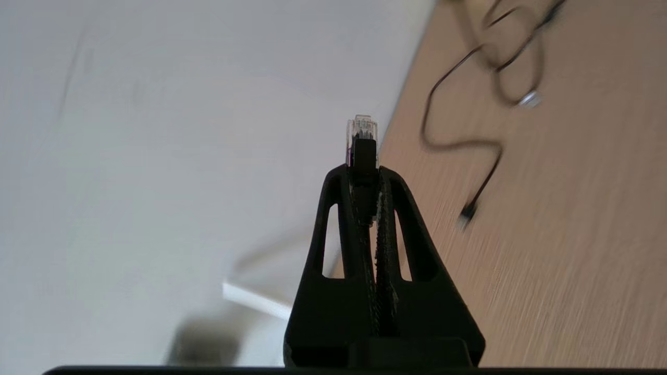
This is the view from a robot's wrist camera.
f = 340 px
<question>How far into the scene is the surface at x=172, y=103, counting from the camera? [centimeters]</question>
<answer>~38.4 cm</answer>
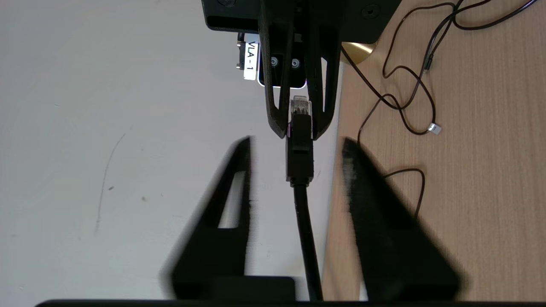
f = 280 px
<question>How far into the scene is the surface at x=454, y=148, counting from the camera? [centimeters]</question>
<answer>~34.5 cm</answer>
